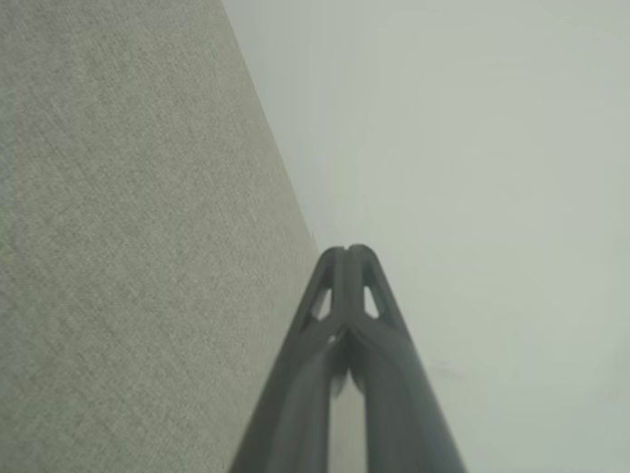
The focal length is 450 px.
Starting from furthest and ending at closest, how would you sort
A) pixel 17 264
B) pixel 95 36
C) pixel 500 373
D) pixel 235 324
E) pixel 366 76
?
pixel 500 373
pixel 366 76
pixel 235 324
pixel 95 36
pixel 17 264

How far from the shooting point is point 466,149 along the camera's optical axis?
2.092 ft

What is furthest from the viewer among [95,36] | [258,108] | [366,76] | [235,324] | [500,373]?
[500,373]

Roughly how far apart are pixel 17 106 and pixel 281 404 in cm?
17.2

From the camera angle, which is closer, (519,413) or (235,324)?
(235,324)

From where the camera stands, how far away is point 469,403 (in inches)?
39.36

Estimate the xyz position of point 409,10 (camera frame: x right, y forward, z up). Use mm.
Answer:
(118, 544, 283)

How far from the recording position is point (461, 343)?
0.89 m

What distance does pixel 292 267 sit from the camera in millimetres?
421

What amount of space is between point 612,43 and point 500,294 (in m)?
0.45

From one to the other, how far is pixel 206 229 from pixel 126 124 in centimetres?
8.0

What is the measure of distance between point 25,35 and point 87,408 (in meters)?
0.15

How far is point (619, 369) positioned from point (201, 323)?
0.94 m

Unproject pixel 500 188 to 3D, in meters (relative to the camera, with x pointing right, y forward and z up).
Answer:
(0.288, 0.668, 0.075)

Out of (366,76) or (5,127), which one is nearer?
(5,127)

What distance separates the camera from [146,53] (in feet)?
0.85

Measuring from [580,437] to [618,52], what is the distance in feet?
2.81

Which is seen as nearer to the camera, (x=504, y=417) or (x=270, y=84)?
(x=270, y=84)

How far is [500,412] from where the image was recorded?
100.5 cm

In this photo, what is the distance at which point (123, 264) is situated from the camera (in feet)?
0.72

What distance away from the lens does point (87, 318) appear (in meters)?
0.20

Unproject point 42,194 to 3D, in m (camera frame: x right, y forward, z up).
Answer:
(-0.105, 0.184, 0.017)

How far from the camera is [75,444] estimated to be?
183mm
